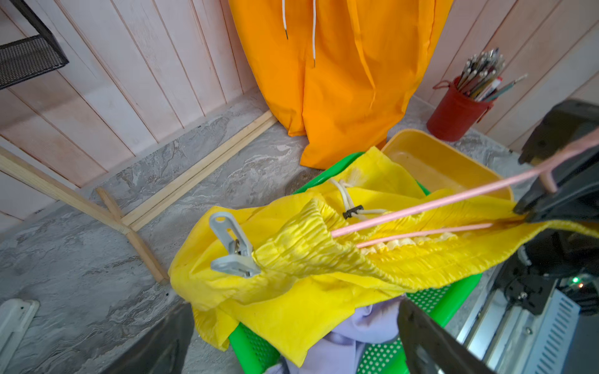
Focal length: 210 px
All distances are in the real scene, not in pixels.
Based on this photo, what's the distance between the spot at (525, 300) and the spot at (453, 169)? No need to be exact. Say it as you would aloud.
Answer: twenty-five centimetres
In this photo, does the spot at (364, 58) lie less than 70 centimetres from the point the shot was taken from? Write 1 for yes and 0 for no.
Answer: 1
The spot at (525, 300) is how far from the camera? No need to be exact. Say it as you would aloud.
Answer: thirty-six centimetres
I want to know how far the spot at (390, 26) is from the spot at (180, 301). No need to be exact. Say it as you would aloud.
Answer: fifty-eight centimetres
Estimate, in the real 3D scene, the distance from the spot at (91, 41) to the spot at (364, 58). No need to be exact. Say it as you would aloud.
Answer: fifty centimetres
